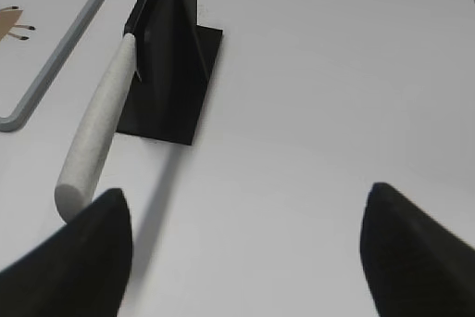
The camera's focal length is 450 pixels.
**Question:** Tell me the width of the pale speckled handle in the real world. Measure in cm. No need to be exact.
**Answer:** 2

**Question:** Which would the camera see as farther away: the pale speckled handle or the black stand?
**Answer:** black stand

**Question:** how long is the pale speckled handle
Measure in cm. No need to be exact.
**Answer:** 13

